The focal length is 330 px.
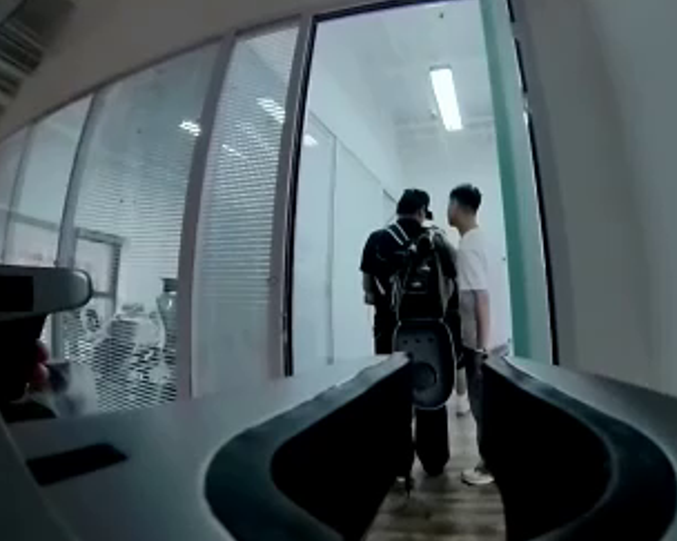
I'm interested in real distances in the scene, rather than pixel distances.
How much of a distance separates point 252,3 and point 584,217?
177.8 cm

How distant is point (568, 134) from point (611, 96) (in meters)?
0.203

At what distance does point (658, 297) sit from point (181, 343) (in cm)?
163.8

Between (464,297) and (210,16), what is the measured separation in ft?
6.544

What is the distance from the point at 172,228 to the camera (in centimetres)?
148.5

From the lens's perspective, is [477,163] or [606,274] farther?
[477,163]

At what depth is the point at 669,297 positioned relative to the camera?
559 mm

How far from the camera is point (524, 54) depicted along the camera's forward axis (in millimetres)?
868

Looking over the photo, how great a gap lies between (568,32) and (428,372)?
5.502 ft

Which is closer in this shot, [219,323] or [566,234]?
[566,234]

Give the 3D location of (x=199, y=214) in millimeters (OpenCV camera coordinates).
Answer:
(-577, -210, 1415)

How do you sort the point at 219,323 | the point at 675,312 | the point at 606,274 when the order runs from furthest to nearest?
the point at 219,323 > the point at 606,274 > the point at 675,312

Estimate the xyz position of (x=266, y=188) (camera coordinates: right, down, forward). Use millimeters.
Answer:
(-282, -303, 1296)

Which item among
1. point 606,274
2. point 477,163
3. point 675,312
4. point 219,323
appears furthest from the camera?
point 477,163

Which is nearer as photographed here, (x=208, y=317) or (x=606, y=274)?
(x=606, y=274)

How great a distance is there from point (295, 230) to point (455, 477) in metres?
1.616

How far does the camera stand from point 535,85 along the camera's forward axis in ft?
2.801

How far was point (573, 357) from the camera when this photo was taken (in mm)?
798

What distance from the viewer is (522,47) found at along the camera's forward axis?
871 mm

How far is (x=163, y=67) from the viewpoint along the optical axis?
1646 millimetres

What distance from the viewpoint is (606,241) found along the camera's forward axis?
2.485 ft

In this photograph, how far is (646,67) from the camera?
1.569 ft

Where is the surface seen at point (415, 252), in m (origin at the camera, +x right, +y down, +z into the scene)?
(0.395, -0.087, 1.744)
